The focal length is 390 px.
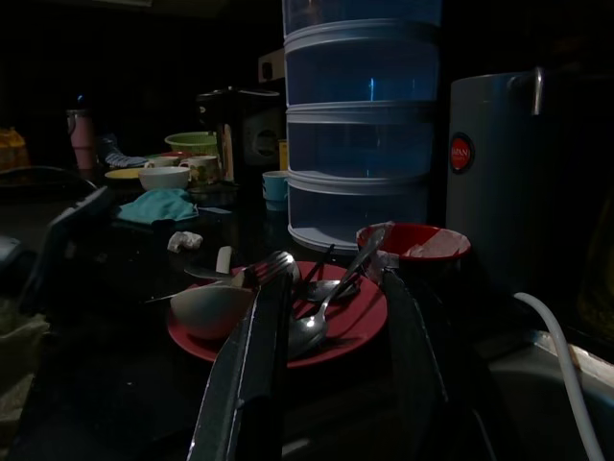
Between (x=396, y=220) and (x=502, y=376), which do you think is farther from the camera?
(x=396, y=220)

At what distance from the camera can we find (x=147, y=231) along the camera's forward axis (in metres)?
0.738

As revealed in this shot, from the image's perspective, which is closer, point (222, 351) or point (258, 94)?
point (222, 351)

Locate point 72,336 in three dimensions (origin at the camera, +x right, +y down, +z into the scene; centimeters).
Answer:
(-23.3, 11.4, 37.7)

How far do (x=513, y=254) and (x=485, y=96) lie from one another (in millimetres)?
183

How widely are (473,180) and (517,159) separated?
0.052 metres

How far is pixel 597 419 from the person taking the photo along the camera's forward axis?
34.8 cm

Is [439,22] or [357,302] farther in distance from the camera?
[439,22]

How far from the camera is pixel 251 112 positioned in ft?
3.001

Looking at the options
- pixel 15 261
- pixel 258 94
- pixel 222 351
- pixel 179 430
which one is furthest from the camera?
pixel 258 94

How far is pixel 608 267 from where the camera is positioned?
0.398 meters

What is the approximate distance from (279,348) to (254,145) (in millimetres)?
898

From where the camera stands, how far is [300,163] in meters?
0.660

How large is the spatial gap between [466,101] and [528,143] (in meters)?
0.083

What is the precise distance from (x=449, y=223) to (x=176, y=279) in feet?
1.227

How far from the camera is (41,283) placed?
36.3 cm

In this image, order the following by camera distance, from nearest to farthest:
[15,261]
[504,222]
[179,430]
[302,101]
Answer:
[179,430]
[15,261]
[504,222]
[302,101]

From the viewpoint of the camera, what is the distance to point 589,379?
0.365m

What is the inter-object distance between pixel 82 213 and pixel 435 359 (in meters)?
0.392

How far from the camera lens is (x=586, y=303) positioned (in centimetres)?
41.5

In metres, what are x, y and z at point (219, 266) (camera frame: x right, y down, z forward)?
(-0.117, 0.059, 0.509)

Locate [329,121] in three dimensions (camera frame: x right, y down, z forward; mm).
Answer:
(32, -149, 570)

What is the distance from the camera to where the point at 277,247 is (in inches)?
25.65
